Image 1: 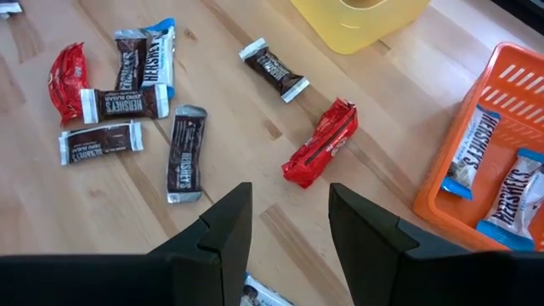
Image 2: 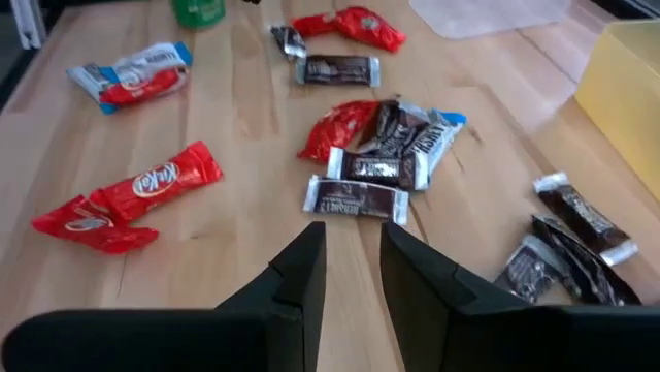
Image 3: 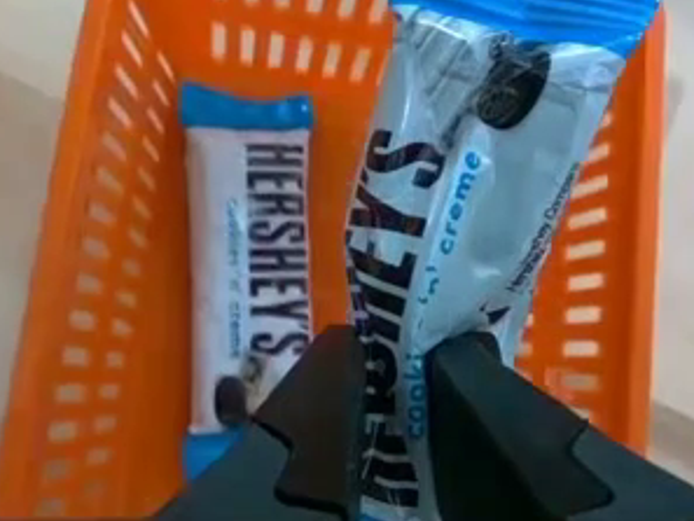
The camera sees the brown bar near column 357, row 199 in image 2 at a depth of 24.9 centimeters.
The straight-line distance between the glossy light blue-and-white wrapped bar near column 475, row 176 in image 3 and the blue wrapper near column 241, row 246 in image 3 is 9.3 centimeters.
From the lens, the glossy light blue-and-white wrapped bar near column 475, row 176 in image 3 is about 9.6 centimeters away.
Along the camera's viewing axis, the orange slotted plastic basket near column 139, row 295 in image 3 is 17.2 centimeters out.
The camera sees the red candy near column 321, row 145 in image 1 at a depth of 22.2 centimeters.
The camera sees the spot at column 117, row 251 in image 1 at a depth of 22.4 centimeters.
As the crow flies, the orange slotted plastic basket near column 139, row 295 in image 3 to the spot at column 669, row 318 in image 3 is 13.9 centimeters.
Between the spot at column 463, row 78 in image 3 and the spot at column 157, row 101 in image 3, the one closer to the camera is the spot at column 463, row 78 in image 3.
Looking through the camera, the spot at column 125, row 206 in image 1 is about 23.6 centimeters away.
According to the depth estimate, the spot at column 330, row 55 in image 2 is 35.6 centimeters from the camera.
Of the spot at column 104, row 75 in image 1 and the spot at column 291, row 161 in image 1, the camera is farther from the spot at column 104, row 75 in image 1.
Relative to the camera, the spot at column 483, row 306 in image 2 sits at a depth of 5.9 centimeters.
